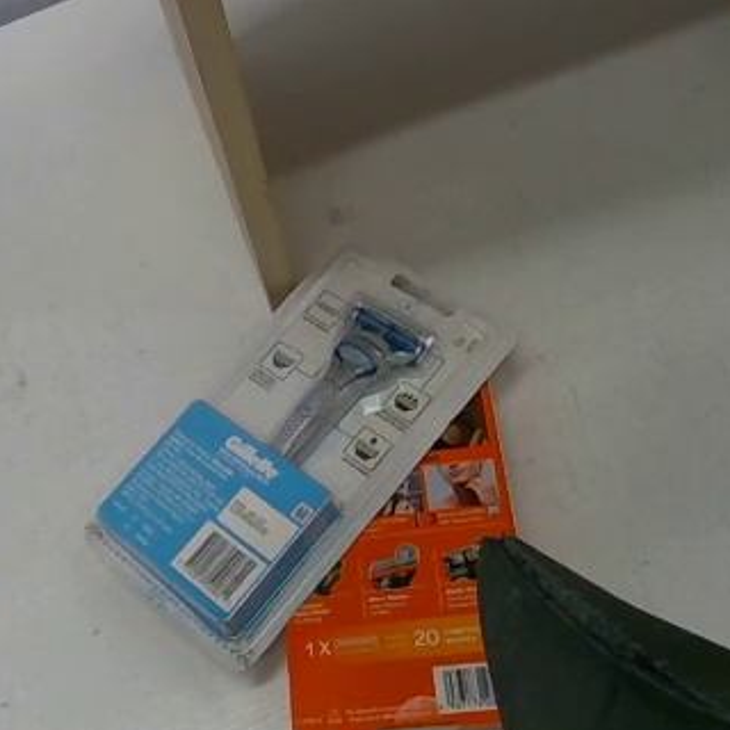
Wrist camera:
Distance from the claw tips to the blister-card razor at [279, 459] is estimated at 230 mm.
